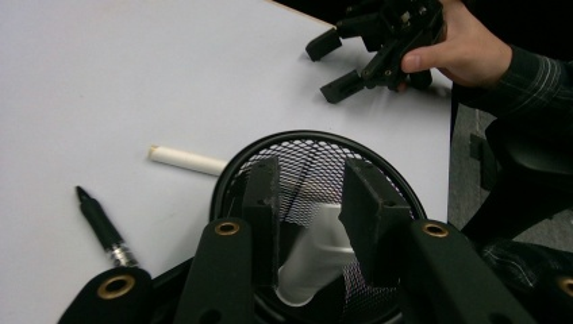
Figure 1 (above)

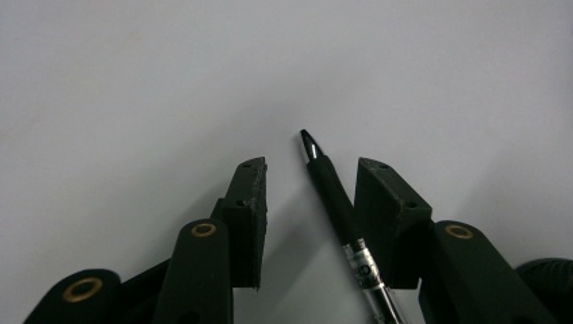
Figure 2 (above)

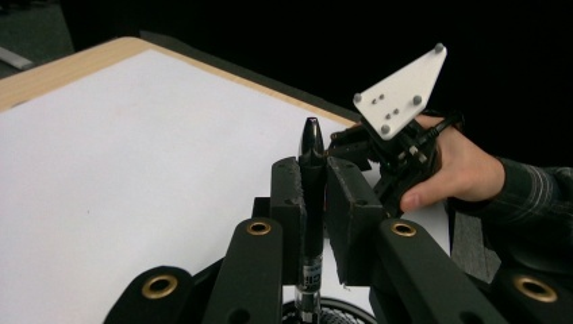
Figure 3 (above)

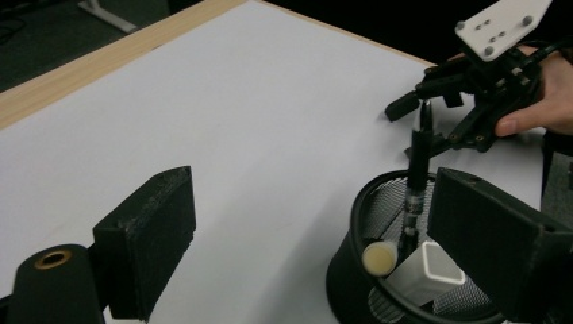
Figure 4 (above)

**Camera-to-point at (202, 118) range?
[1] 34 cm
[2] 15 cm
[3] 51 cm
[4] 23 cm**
[1] 34 cm

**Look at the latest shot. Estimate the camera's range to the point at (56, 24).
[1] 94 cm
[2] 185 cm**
[2] 185 cm

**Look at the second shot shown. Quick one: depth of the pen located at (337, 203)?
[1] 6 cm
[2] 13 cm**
[2] 13 cm

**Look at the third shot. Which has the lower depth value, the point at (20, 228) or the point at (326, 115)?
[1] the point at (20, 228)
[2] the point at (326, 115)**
[1] the point at (20, 228)

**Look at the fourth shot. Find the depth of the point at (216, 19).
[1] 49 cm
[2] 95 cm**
[1] 49 cm

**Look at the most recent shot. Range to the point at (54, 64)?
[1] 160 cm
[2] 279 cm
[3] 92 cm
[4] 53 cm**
[1] 160 cm

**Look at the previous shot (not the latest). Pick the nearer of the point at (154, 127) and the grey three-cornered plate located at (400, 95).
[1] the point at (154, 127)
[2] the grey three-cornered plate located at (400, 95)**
[2] the grey three-cornered plate located at (400, 95)

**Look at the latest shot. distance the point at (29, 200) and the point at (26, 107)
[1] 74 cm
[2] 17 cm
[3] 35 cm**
[2] 17 cm

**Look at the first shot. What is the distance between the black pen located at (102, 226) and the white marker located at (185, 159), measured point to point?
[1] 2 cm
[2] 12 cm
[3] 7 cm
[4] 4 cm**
[3] 7 cm

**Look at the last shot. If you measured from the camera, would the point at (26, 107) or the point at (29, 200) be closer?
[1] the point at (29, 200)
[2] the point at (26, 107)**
[1] the point at (29, 200)

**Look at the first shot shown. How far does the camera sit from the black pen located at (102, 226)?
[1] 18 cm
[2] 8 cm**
[1] 18 cm

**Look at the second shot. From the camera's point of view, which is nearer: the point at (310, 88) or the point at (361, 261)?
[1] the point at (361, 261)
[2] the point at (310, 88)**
[1] the point at (361, 261)

